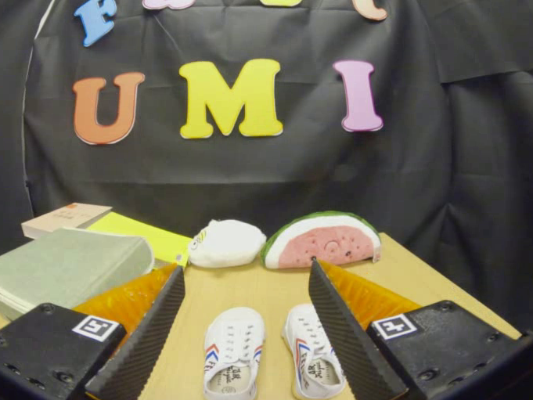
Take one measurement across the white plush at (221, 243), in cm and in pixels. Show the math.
True span ≈ 16.9 cm
Edges: (187, 245), (266, 242)
Span in the image = sqrt((266 - 187)^2 + (245 - 242)^2) = 79 px
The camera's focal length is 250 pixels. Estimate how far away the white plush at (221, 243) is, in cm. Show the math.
Depth = focal length * true span / span in the image = 250 * 16.9 / 79 = 53.5 cm
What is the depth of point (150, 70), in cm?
71.0
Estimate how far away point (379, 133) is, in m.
0.742
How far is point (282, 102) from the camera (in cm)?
72.6
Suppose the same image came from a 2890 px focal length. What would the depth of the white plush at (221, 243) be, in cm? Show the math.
Depth = focal length * true span / span in the image = 2890 * 16.9 / 79 = 618.2 cm
